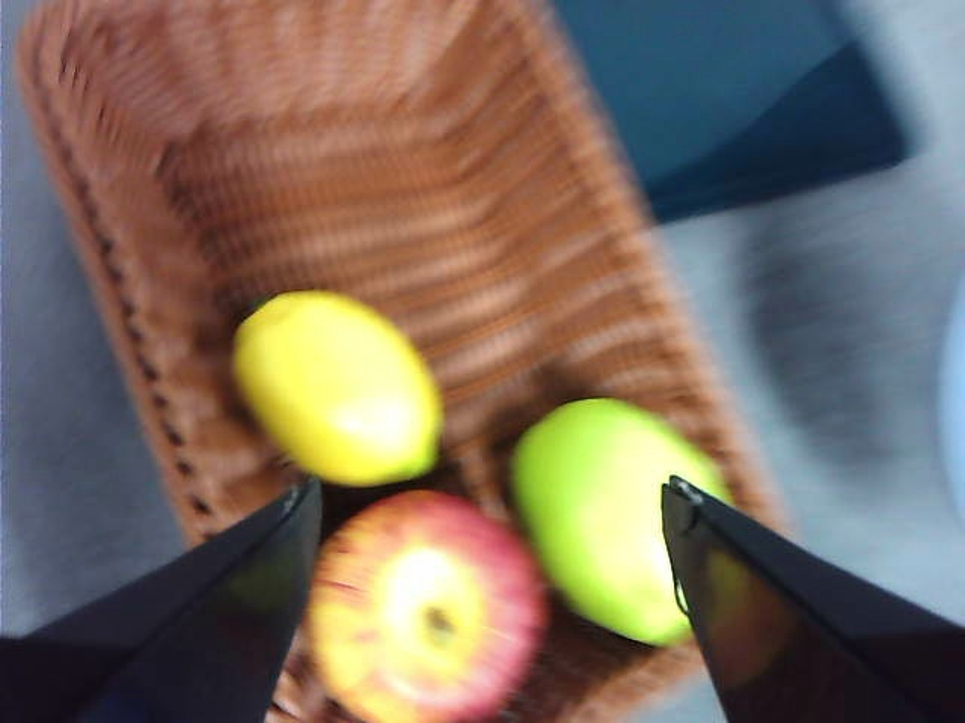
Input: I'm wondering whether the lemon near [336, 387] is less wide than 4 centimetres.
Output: nope
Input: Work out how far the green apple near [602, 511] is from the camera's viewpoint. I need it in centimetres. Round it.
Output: The estimated depth of the green apple near [602, 511] from the camera is 23 centimetres.
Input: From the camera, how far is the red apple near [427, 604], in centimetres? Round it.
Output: The red apple near [427, 604] is at a depth of 21 centimetres.
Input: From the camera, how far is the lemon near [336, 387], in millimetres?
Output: The lemon near [336, 387] is at a depth of 229 millimetres.
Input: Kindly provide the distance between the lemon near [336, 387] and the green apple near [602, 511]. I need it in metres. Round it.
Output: A straight line from the lemon near [336, 387] to the green apple near [602, 511] would be 0.10 metres long.
